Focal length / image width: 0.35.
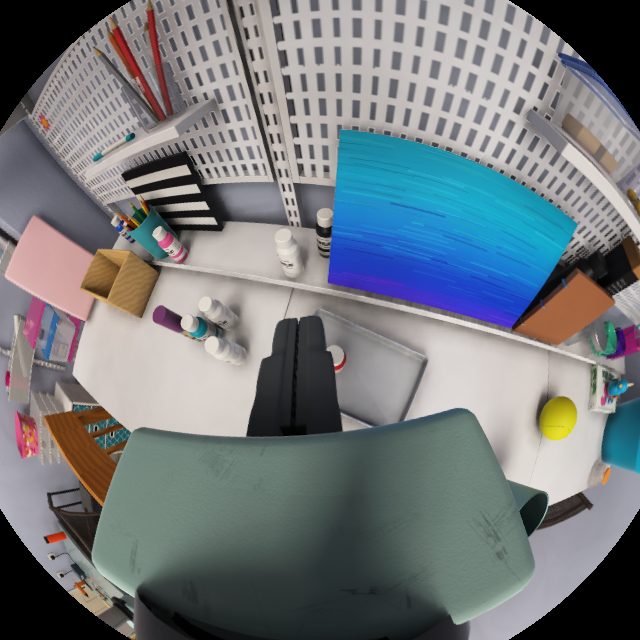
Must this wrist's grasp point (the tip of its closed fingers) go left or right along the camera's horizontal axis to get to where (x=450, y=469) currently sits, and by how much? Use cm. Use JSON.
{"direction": "right", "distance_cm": 3.3}

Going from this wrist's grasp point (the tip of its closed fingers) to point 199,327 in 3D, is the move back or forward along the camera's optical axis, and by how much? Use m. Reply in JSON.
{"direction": "forward", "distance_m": 0.181}

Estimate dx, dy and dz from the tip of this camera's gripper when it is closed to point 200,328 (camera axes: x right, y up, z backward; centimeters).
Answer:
(-17.6, -2.1, -18.2)

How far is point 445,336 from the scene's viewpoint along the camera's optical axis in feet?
1.193

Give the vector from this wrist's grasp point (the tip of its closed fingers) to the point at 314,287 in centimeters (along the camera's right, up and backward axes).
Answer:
(0.2, 4.5, -22.9)

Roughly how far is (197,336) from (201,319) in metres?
0.028

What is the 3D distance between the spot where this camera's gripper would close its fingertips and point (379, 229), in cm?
19.7

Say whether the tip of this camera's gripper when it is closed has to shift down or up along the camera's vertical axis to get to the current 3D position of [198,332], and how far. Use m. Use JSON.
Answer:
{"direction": "down", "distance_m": 0.028}

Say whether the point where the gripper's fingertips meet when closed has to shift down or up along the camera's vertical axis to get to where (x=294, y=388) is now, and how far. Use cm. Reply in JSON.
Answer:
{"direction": "down", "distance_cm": 3.2}

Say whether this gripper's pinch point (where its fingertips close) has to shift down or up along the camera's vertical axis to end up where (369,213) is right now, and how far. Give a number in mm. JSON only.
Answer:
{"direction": "up", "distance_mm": 127}

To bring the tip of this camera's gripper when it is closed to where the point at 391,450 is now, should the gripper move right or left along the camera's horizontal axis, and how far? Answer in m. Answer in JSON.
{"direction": "right", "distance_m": 0.024}

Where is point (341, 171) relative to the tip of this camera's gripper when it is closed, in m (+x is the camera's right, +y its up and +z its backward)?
(0.036, 0.169, -0.091)

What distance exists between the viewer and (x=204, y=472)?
0.106 feet

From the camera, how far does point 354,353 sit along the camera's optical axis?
36.3cm

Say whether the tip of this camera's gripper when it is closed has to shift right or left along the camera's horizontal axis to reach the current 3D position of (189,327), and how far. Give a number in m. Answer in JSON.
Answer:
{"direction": "left", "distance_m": 0.183}

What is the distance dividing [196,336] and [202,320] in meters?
0.028

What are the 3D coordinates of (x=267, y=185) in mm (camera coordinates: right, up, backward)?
(-95, 245, -349)

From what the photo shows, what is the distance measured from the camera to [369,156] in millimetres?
203

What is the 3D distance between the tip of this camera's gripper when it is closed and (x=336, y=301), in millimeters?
266

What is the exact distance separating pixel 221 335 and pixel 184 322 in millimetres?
91
